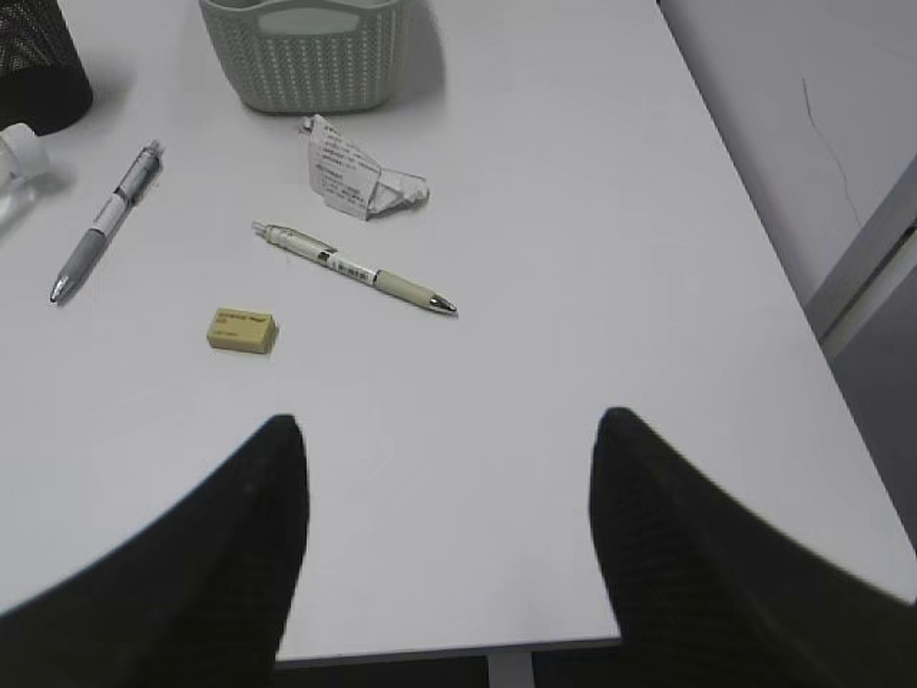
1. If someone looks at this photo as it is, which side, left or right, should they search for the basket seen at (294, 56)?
left
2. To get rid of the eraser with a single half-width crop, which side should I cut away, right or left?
left
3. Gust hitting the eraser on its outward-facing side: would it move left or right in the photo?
right
